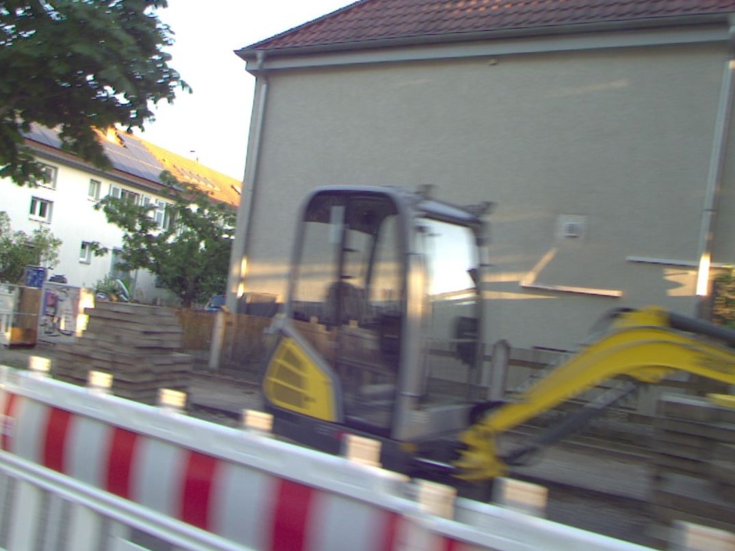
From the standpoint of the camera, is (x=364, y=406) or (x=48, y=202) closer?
(x=364, y=406)

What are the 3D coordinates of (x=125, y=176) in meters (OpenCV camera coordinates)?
(-10.84, -4.24, 29.41)

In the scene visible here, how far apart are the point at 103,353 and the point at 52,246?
875 inches

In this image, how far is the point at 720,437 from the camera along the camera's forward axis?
4586mm

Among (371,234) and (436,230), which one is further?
(371,234)

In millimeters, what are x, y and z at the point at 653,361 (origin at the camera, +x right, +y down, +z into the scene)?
(1689, 504, 4206)

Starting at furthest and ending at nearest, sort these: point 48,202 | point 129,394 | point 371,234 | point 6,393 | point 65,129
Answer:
1. point 48,202
2. point 65,129
3. point 6,393
4. point 129,394
5. point 371,234

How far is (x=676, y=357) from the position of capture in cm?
416

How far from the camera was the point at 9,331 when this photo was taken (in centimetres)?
1194

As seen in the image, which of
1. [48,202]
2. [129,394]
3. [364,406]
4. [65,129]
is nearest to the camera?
[364,406]

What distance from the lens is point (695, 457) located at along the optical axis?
184 inches

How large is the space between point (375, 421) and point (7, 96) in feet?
19.6

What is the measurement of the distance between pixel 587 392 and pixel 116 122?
272 inches

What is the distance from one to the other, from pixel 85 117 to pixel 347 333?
6595mm

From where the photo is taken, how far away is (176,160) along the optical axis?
38.2m

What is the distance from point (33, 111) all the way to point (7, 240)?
13.4m

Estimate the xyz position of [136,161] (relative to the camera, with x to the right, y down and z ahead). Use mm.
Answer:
(-11215, -5315, 31956)

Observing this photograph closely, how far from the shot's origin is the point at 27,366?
901 cm

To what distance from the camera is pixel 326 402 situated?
15.4 feet

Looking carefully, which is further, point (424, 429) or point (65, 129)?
point (65, 129)

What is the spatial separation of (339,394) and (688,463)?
236 cm

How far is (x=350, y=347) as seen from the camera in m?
4.69

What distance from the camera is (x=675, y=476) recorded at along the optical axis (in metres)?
4.76
